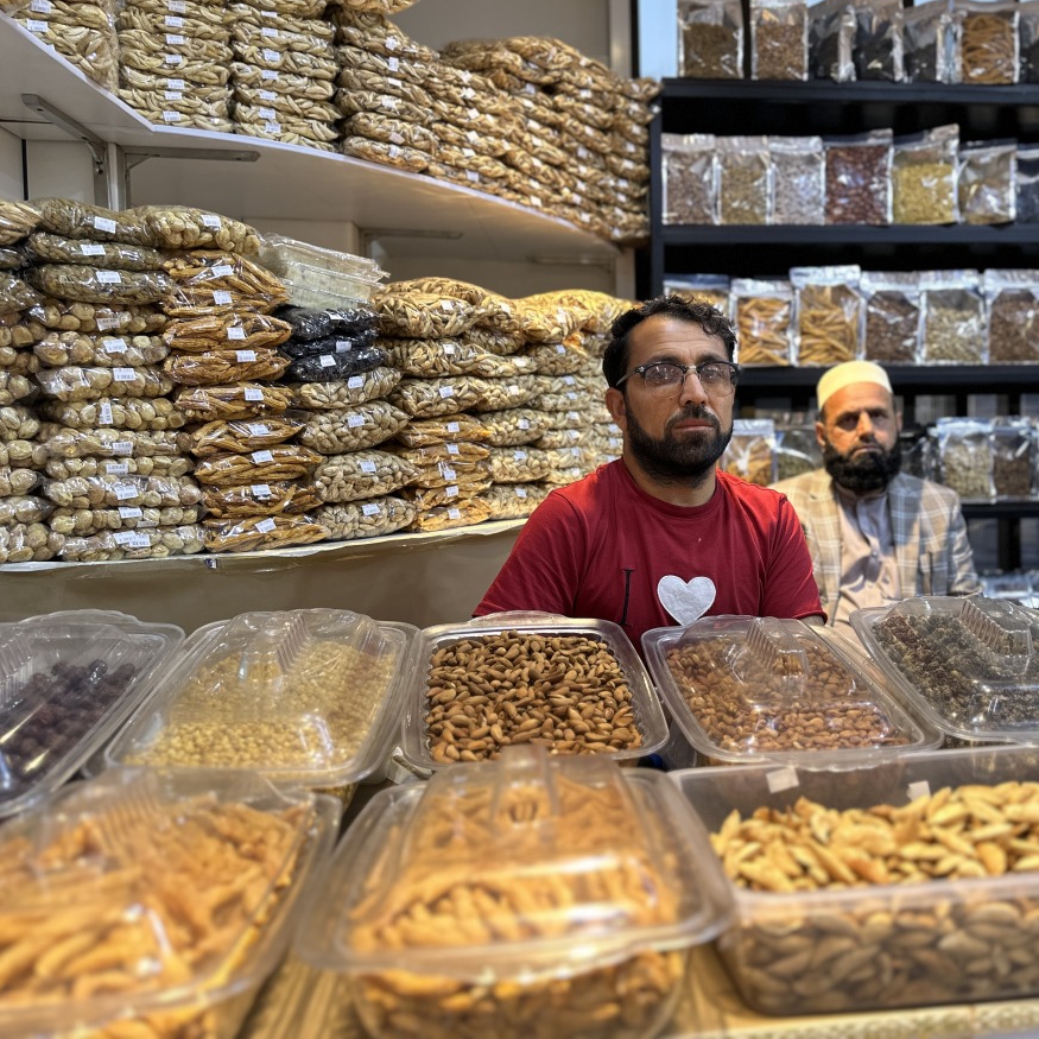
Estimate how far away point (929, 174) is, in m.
3.283
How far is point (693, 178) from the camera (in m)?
3.238
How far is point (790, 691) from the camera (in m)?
1.234
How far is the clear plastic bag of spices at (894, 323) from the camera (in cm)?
335.0
